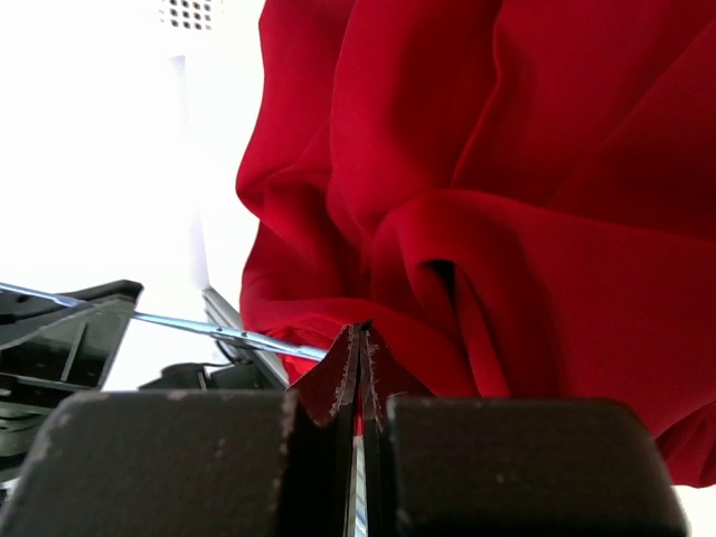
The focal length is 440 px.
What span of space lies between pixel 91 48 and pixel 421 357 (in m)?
0.773

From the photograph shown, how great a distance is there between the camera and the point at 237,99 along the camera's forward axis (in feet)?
1.693

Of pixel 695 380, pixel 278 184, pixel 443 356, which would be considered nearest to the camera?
pixel 695 380

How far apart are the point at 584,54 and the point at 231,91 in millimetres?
463

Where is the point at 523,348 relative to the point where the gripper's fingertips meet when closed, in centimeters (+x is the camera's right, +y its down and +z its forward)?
(6.5, 1.3, 2.3)

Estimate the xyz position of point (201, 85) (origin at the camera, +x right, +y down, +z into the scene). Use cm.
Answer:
(-24.0, -27.7, 64.5)

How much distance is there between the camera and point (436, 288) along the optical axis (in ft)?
0.612

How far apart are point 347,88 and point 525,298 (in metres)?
0.119

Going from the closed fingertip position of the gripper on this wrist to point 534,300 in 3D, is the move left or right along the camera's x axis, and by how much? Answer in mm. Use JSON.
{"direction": "right", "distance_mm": 67}

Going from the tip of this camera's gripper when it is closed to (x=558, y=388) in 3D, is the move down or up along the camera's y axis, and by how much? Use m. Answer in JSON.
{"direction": "down", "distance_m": 0.029}

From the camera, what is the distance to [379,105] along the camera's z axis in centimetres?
19.7

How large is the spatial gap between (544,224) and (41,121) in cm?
79.3

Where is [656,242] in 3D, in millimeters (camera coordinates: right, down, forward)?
(98, -10, 144)

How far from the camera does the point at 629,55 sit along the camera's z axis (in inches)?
6.01

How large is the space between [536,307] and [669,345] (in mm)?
44

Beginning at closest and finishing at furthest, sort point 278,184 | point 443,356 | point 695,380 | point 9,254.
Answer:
point 695,380, point 443,356, point 278,184, point 9,254

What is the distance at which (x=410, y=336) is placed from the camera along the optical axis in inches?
7.57

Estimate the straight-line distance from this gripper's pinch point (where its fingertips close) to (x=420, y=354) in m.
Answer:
0.051

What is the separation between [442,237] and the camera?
7.00 inches

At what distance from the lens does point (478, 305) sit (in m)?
0.178

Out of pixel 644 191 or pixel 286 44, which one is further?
pixel 286 44

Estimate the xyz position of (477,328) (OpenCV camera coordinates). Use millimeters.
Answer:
(47, 23, 179)

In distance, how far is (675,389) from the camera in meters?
0.148

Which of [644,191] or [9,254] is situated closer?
[644,191]

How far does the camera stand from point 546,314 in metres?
0.167

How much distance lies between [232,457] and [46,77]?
847 mm

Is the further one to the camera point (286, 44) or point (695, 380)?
point (286, 44)
